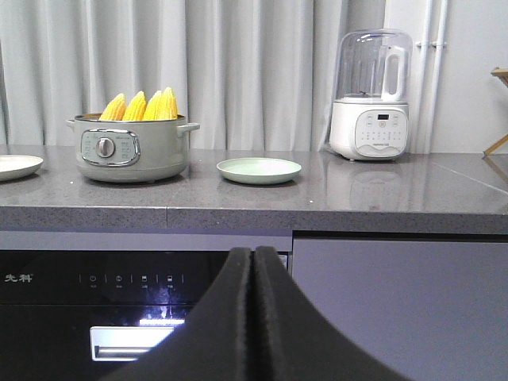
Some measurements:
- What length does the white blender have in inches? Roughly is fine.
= 14
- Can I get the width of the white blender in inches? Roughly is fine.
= 9
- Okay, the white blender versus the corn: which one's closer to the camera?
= corn
